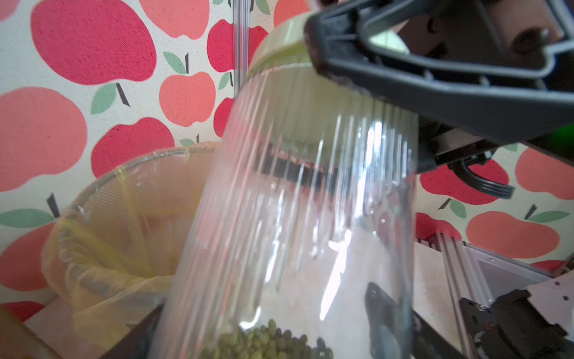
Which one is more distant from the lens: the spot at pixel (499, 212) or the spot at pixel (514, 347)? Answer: spot at pixel (499, 212)
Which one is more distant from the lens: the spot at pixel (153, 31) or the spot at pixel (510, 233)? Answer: spot at pixel (510, 233)
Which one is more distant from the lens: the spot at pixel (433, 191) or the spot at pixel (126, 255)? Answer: spot at pixel (433, 191)
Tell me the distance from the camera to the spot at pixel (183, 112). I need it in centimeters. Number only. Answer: 55
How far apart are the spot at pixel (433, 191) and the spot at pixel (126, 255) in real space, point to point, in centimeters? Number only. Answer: 73
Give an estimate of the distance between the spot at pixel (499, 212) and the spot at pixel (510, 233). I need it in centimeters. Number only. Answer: 7
